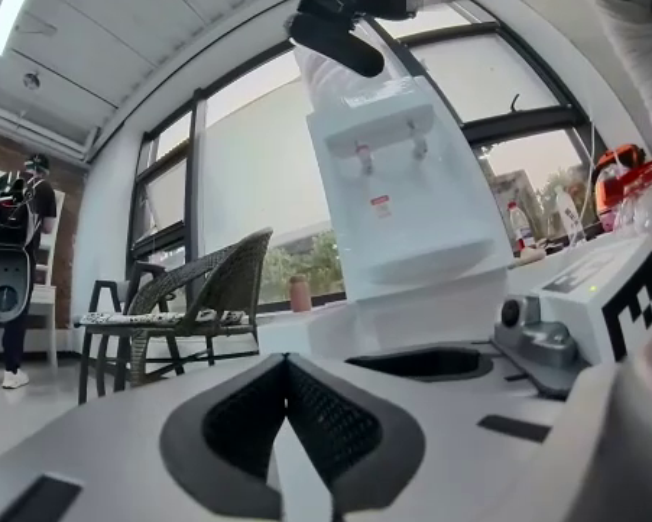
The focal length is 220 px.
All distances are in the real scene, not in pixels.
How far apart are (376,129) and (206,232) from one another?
136.2 centimetres

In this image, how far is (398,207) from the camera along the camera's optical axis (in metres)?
0.41

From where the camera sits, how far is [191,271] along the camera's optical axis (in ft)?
2.41

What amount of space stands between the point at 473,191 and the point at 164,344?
1075mm

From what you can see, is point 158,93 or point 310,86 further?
point 158,93

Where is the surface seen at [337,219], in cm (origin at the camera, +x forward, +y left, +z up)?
(41.4, -2.3, 8.0)

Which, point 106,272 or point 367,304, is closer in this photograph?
point 367,304

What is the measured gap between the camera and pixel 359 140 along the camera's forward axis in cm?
39.8

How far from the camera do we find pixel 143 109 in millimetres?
1504

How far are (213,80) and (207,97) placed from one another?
18.9cm

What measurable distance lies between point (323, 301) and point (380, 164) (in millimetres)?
777

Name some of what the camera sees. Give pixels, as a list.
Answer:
- person [42, 203]
- white water dispenser [398, 193]
- wicker chair [190, 300]

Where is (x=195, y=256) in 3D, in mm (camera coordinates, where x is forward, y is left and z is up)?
(1289, 865, 22)

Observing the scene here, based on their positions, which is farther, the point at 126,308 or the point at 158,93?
the point at 158,93

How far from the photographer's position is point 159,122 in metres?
1.73

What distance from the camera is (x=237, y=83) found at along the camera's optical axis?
155.5 cm

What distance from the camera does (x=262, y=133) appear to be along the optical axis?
1350 millimetres

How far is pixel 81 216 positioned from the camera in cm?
161.1
